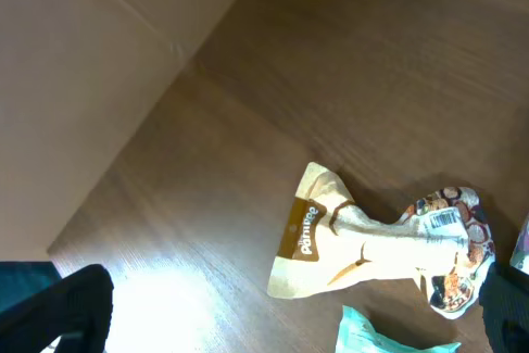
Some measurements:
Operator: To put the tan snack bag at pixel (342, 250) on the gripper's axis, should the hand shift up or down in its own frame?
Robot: Shift down.
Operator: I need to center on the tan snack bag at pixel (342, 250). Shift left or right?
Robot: Going by the photo, right.
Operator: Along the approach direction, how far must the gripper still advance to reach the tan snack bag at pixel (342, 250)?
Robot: 0.212 metres from the fingertips.
